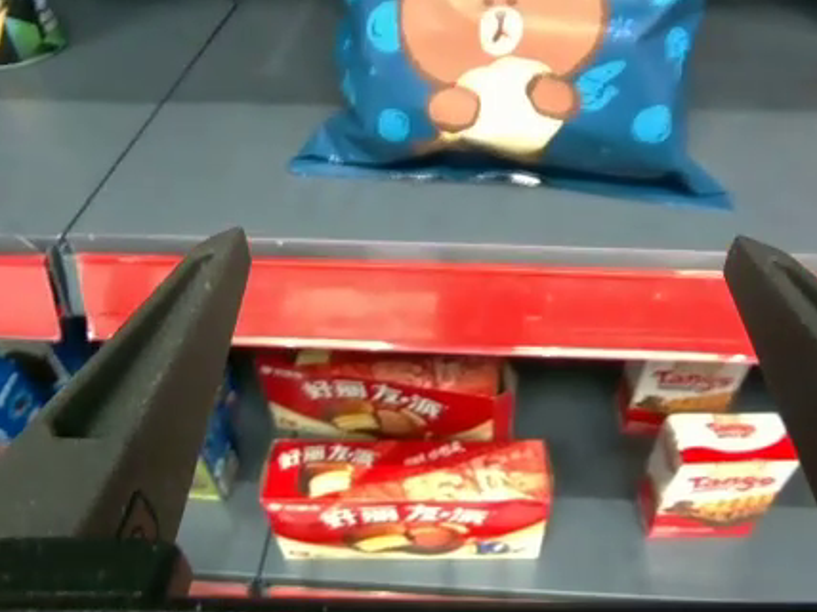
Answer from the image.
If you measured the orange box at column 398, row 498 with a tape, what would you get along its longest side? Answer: 24.0cm
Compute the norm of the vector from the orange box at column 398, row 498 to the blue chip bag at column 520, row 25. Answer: 39.3cm
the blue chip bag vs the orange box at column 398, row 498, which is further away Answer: the orange box
